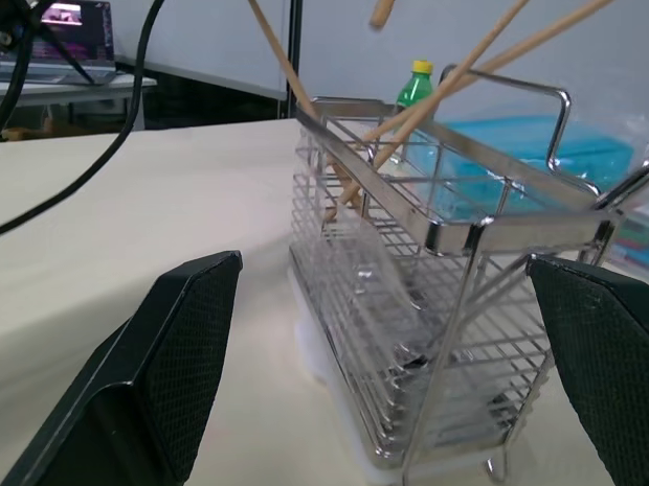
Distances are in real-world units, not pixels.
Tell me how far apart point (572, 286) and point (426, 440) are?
0.14 metres

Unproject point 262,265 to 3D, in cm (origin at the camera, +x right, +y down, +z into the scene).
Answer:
(-5.6, 2.1, 37.0)

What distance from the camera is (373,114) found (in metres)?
0.30

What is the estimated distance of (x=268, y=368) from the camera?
0.26m

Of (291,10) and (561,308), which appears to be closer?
(561,308)

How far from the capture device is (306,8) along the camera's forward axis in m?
1.02

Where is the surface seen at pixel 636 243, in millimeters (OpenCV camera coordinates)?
(326, 0, 429)

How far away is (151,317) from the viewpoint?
6.5 cm

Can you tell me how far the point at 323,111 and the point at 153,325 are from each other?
0.853ft

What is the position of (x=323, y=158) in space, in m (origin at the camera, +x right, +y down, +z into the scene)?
(0.000, -0.049, 0.241)

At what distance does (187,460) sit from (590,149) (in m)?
0.53

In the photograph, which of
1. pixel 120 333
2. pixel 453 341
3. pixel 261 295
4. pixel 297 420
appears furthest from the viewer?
pixel 261 295

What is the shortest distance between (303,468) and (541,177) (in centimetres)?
17.7

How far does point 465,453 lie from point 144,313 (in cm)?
20.2

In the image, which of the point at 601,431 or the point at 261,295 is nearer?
the point at 601,431

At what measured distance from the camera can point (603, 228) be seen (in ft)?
0.51

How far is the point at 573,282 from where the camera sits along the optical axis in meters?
0.08

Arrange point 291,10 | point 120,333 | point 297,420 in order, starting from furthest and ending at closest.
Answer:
1. point 291,10
2. point 297,420
3. point 120,333

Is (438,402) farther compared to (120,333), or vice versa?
(438,402)

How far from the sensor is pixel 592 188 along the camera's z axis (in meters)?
0.16

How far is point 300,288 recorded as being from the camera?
1.072ft

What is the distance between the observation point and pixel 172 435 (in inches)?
2.51
